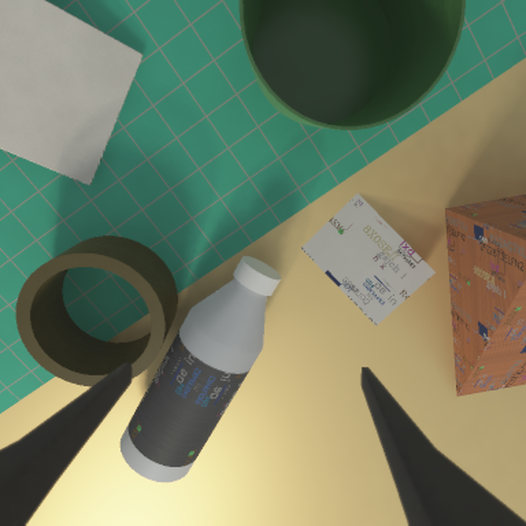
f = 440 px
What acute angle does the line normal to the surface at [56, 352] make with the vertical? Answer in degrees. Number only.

89

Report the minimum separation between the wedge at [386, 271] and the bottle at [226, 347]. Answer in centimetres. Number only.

3

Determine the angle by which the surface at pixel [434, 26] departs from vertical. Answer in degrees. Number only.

2

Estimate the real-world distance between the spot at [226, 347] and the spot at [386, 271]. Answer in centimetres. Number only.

13

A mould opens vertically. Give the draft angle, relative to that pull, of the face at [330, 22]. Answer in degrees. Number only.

90

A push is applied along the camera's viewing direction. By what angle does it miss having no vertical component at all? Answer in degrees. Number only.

74

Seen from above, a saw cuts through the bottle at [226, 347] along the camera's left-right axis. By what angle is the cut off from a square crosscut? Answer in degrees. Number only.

31

